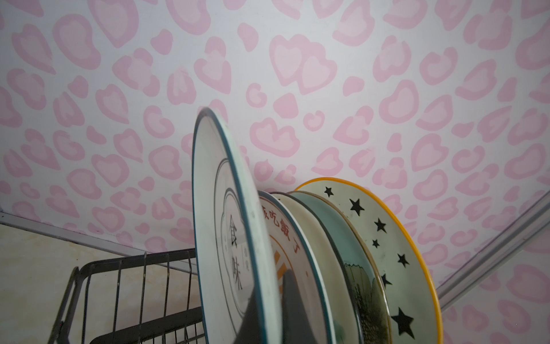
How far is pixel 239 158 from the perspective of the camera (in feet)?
0.248

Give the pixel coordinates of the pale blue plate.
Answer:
[336, 238]

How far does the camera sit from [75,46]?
0.316m

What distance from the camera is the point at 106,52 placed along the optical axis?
321 mm

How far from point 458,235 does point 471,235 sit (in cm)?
3.4

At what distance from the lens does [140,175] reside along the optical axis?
414 mm

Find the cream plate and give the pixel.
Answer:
(306, 232)

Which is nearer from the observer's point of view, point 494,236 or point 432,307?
point 432,307

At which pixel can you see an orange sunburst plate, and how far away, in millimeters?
(286, 235), 163 millimeters

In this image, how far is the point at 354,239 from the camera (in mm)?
160

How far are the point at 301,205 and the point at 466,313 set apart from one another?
2.192 ft

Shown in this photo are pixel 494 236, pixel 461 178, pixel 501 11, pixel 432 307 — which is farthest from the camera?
pixel 494 236

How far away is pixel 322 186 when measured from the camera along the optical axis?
25.1cm

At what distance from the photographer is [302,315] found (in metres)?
0.066

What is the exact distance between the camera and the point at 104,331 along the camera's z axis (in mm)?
343

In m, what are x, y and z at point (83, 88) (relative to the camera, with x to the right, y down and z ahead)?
(-0.339, -0.143, 0.343)

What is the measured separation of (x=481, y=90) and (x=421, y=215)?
25.7 cm

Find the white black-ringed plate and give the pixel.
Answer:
[226,238]

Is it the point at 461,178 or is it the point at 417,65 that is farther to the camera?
the point at 461,178

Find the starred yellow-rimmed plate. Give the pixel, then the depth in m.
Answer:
(387, 238), 0.186 m

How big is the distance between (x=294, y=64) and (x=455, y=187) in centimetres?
42.4

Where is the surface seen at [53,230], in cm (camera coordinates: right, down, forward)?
(-52.3, 12.7, 45.5)
